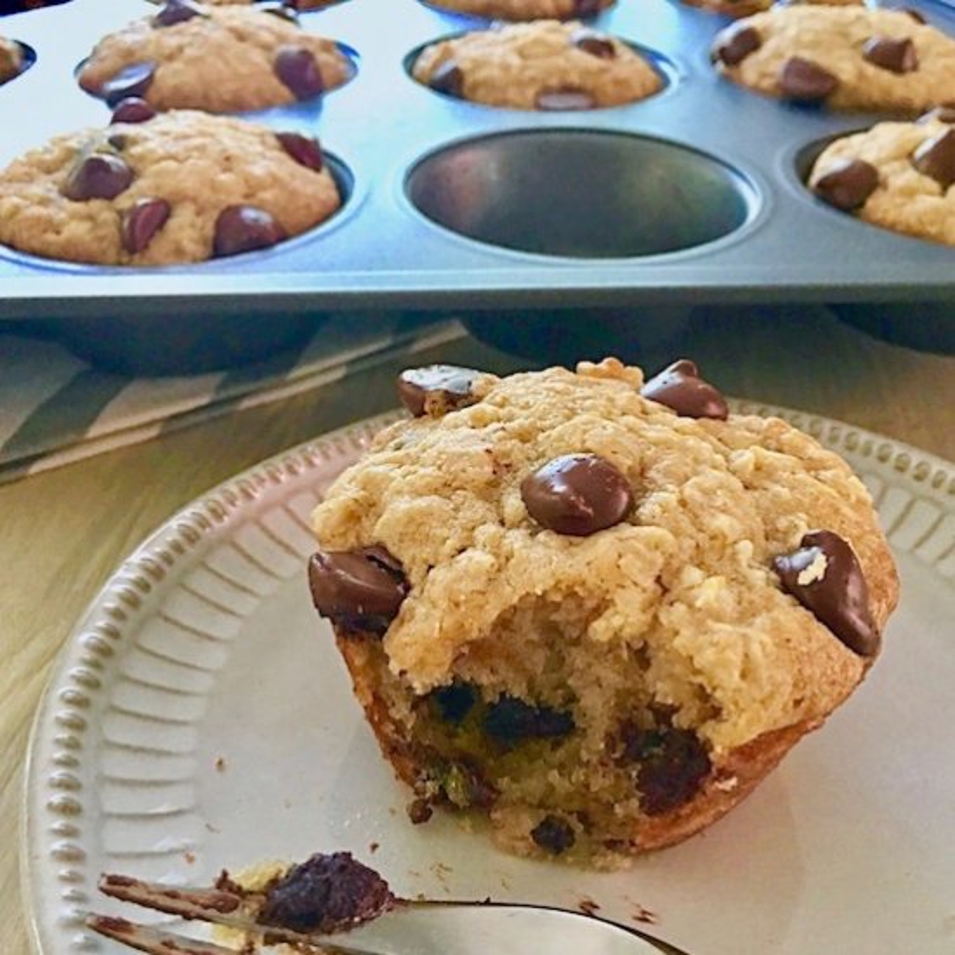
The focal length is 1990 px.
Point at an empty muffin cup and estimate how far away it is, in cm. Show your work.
Position in the image: (582, 195)
Edge pixels: (405, 184), (756, 202)
Apparent span = √((756 − 405)² + (202 − 184)²) = 351 px
Real span ≈ 7.0 cm
Distance = focal length × real span ÷ apparent span = 1990 × 7.0 ÷ 351 = 39.7 cm
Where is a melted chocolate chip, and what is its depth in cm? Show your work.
Position in the image: (325, 896)
Edge pixels: (263, 905), (388, 886)
Apparent span = √((388 − 263)² + (905 − 886)²) = 126 px
Real span ≈ 1.4 cm
Distance = focal length × real span ÷ apparent span = 1990 × 1.4 ÷ 126 = 22.1 cm
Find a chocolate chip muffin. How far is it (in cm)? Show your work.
Position in the image: (596, 599)
Edge pixels: (315, 589), (888, 610)
Apparent span = √((888 − 315)² + (610 − 589)²) = 573 px
Real span ≈ 6.9 cm
Distance = focal length × real span ÷ apparent span = 1990 × 6.9 ÷ 573 = 24.0 cm
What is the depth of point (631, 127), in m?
0.40
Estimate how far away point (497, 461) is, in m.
0.25
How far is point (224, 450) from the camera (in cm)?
32.7
